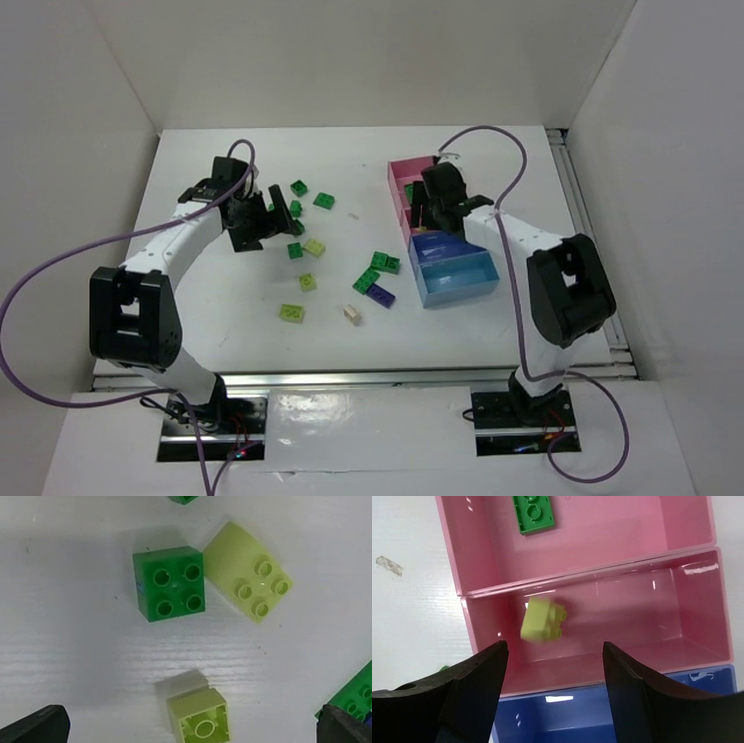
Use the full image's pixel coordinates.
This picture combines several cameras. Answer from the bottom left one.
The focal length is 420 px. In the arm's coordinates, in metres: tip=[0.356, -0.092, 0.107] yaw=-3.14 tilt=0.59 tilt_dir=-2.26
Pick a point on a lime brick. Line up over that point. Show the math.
Lime brick: pixel (197, 720)
Going straight down, the gripper lands at: (115, 631)
Gap right in the picture ≈ 0.042 m
Gap up in the picture ≈ -0.056 m
Picture right, in the arm's axes = (cos(yaw), sin(yaw)) = (cos(-3.14), sin(-3.14)) = (-1.000, -0.002)
Picture up, in the arm's axes = (-sin(yaw), cos(yaw)) = (0.002, -1.000)
Move = gap right * picture right + gap up * picture up = 0.042 * (-1.000, -0.002) + (-0.056) * (0.002, -1.000) = (-0.042, 0.056) m
New position = tip + move = (0.356, -0.092) + (-0.042, 0.056) = (0.314, -0.036) m
Distance to move = sqrt((-0.042)^2 + 0.056^2) = 0.070 m
Lined up to begin with (within 0.02 m)? 0.070 >= 0.02, so no
